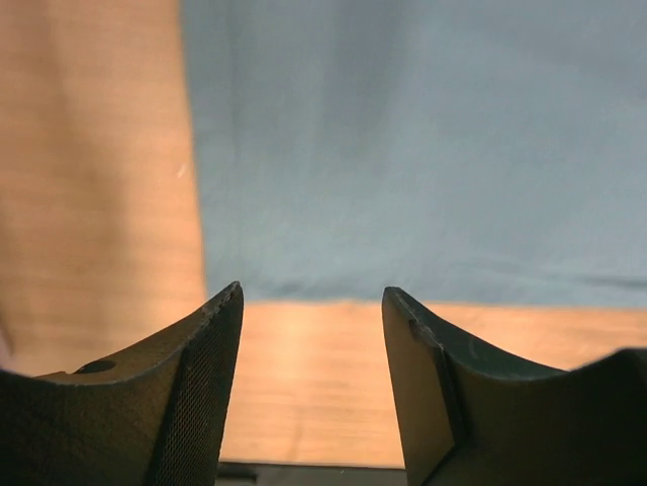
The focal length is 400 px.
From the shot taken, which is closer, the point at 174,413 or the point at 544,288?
the point at 174,413

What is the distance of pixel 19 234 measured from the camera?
22.3cm

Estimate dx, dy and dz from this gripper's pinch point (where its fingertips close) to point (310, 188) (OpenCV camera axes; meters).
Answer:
(-0.004, -0.049, 0.065)

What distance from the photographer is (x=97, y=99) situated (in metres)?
0.18

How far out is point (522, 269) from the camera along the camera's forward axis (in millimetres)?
252

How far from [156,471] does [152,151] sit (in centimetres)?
16.6

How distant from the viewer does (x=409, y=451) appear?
4.25 inches

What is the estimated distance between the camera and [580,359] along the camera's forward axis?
306 millimetres

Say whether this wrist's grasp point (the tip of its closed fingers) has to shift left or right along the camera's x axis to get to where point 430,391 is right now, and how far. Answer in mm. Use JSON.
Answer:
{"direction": "right", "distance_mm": 27}

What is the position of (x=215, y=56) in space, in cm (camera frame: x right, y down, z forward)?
(-4.8, -8.4, 17.5)

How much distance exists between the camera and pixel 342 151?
0.666ft

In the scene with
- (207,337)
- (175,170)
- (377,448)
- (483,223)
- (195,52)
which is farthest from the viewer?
(377,448)

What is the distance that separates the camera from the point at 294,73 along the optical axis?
18.0 cm

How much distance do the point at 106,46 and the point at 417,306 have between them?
17.0cm

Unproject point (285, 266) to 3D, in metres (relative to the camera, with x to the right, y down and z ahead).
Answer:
(-0.024, 0.013, 0.244)

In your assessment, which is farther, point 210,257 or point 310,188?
point 210,257

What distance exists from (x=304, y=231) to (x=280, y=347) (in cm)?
10.1

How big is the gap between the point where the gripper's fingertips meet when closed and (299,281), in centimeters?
10.2

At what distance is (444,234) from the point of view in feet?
0.77

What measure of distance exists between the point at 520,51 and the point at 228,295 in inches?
6.54

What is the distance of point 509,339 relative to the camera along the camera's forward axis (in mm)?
290

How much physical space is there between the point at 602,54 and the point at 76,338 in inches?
13.69

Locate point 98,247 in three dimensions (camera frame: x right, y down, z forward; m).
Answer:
(-0.132, 0.001, 0.230)

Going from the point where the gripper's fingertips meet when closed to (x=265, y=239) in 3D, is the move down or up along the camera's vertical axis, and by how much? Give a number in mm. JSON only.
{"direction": "up", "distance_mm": 22}

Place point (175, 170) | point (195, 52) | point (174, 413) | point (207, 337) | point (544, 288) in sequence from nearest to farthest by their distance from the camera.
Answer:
1. point (174, 413)
2. point (207, 337)
3. point (195, 52)
4. point (175, 170)
5. point (544, 288)

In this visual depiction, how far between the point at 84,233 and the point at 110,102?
8.0cm

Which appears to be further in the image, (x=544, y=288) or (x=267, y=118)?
(x=544, y=288)
